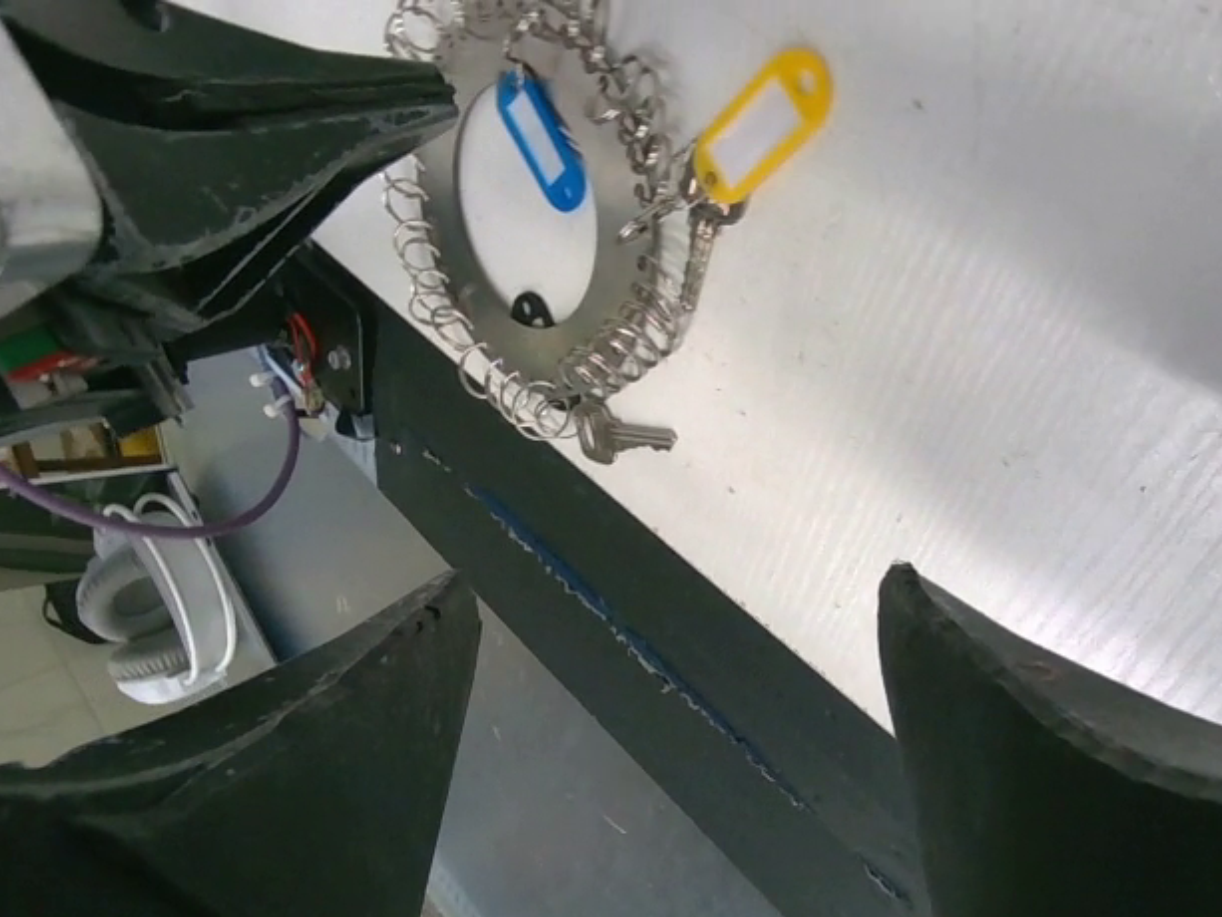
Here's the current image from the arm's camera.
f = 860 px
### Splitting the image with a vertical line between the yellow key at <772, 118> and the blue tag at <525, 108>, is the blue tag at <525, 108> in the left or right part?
Left.

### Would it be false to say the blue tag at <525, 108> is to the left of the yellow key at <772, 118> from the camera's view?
No.

